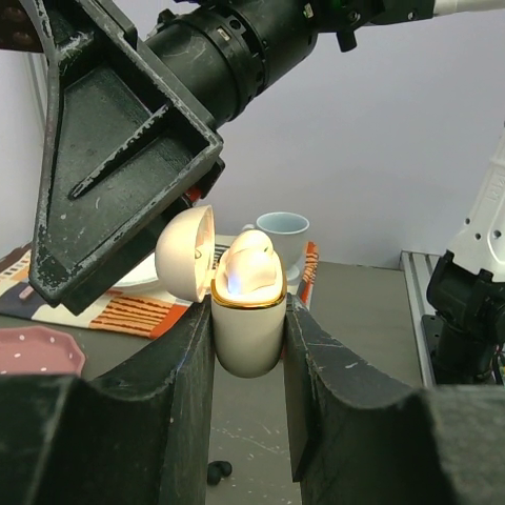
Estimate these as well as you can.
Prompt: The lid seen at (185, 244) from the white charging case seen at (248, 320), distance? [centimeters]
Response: approx 2.7 centimeters

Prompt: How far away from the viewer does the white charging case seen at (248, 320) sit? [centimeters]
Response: I'd say 11.3 centimeters.

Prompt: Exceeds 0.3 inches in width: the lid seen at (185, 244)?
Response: Yes

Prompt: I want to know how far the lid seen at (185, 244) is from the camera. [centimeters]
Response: About 11.5 centimeters from the camera.

